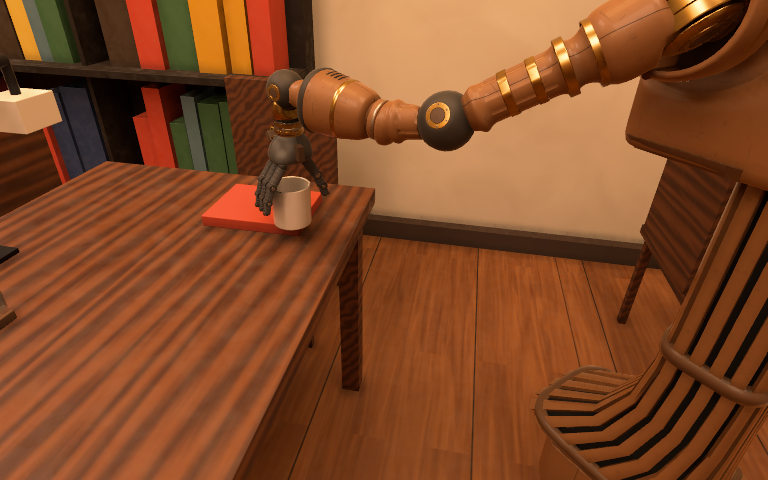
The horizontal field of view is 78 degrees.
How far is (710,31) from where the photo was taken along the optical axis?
24.33 inches

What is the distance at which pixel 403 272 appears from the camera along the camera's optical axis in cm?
227.4

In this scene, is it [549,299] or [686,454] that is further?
[549,299]

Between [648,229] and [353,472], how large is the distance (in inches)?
52.16

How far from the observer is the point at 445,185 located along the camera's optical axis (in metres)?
2.424

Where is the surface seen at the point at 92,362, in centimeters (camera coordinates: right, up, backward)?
(-46.2, -19.4, -74.7)

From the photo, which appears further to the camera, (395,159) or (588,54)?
(395,159)

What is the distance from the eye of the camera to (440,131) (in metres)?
0.752

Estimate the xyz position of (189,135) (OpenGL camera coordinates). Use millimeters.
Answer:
(-859, 461, -2082)

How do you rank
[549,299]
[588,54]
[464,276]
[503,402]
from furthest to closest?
[464,276] → [549,299] → [503,402] → [588,54]

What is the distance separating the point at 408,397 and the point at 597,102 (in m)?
1.512

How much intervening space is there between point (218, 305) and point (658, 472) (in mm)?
981

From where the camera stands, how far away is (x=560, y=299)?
2.122 m

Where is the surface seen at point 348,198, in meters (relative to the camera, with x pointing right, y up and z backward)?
(-0.096, 0.112, -1.275)

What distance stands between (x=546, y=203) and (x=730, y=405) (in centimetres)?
160.3

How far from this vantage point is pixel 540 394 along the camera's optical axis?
130.9 cm

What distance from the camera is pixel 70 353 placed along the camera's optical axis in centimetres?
76.2

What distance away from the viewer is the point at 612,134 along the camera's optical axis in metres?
2.147

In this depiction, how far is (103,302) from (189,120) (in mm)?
1370

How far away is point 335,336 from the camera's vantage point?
1.881 metres

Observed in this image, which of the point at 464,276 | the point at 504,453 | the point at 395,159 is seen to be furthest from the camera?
the point at 395,159

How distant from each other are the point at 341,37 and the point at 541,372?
5.460 feet
